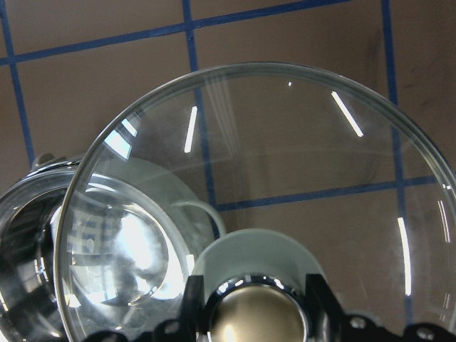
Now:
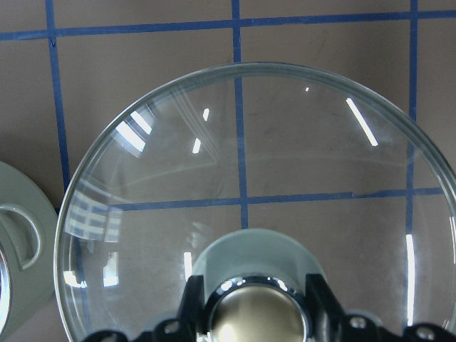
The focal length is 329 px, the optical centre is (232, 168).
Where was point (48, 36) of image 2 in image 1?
[185, 29]
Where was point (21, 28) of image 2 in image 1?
[158, 24]
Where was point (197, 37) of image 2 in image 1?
[341, 11]
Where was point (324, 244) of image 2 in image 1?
out of view
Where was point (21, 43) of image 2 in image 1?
[159, 39]
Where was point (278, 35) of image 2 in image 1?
out of view
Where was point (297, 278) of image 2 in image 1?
moved
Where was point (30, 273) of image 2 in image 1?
hidden
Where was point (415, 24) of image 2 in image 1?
out of view
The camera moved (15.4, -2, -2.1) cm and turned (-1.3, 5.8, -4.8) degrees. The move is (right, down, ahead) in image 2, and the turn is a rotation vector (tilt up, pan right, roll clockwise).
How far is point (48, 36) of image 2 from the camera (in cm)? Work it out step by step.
Match in image 1: (185, 29)
Lens distortion: small
Corrected for the turn = (185, 29) rotated by (1.3, -5.8, 4.8) degrees = (162, 13)
Parallax in x = 162 - 48 = 114 px
Pixels from centre = 162 - 232 = -70 px
Depth = (focal length · move right - pixels from centre · move ahead) / parallax = (329 · 15.4 - (-70) · (-2.1)) / 114 = (5066.6 - 147) / 114 = 4919.6 / 114 = 43.2 cm
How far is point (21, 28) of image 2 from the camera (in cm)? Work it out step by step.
Match in image 1: (158, 24)
Lens distortion: small
Corrected for the turn = (158, 24) rotated by (1.3, -5.8, 4.8) degrees = (134, 4)
Parallax in x = 134 - 21 = 113 px
Pixels from centre = 134 - 232 = -98 px
Depth = (focal length · move right - pixels from centre · move ahead) / parallax = (329 · 15.4 - (-98) · (-2.1)) / 113 = (5066.6 - 205.8) / 113 = 4860.8 / 113 = 43.0 cm
